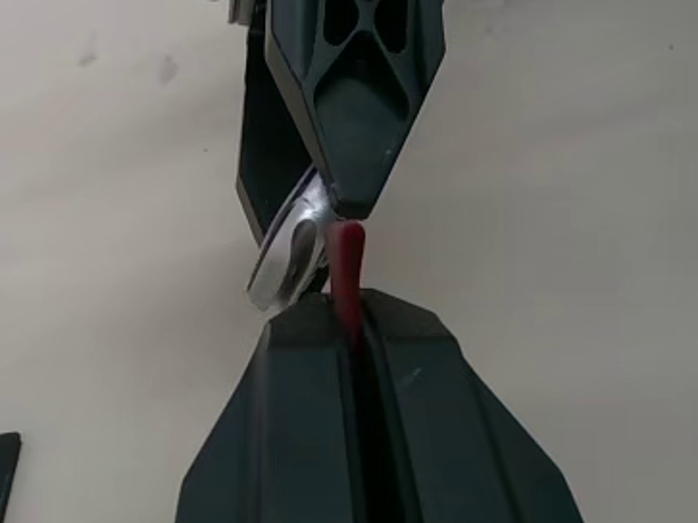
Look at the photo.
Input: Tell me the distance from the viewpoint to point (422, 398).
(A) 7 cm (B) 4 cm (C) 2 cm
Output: A
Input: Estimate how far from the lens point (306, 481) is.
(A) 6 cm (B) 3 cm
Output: A
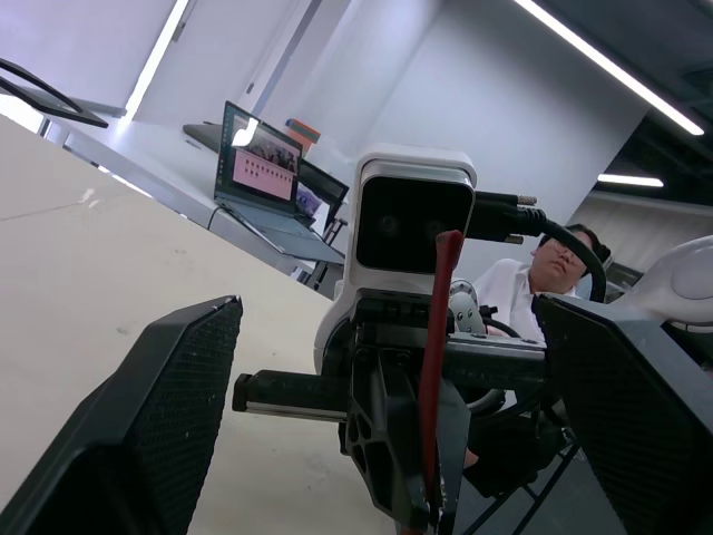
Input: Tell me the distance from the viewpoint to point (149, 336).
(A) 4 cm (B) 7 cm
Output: B
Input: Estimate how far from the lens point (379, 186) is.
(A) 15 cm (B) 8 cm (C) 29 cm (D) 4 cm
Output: A
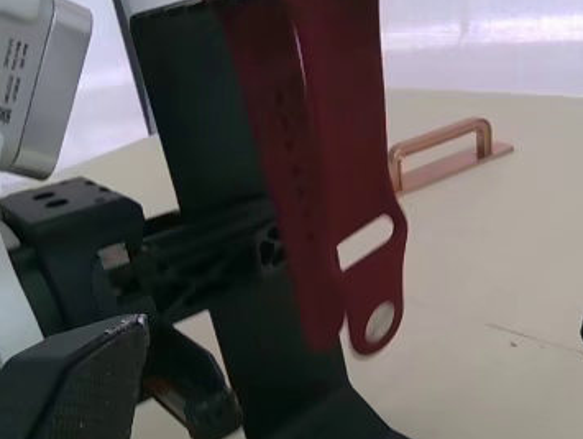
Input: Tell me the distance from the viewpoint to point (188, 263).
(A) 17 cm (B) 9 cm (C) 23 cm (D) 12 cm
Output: A
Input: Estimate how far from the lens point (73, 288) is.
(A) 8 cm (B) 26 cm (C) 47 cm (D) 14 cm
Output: D
